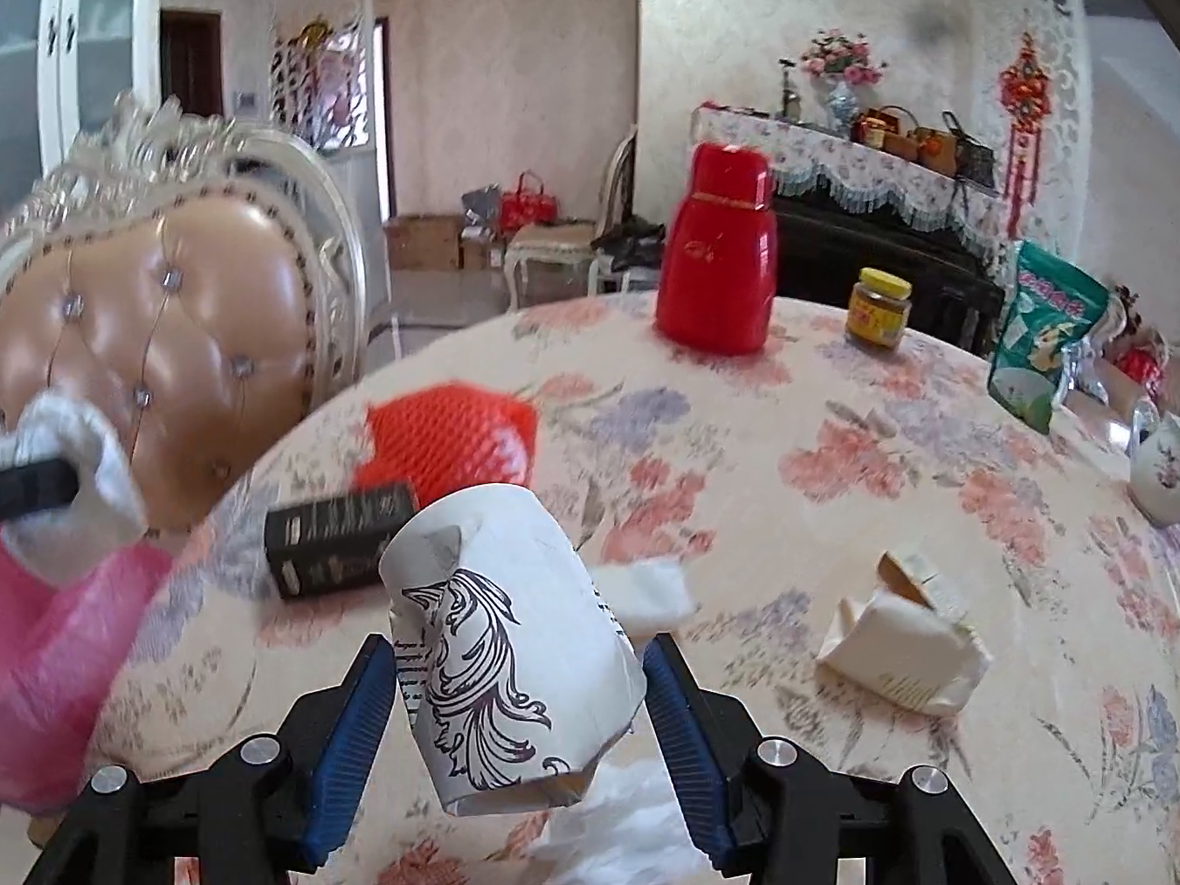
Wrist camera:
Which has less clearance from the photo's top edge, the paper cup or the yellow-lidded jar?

The yellow-lidded jar.

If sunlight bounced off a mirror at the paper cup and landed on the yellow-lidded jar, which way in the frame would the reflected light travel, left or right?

Right.

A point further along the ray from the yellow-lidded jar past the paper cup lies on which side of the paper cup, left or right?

Left.

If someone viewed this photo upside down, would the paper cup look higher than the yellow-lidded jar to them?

Yes.

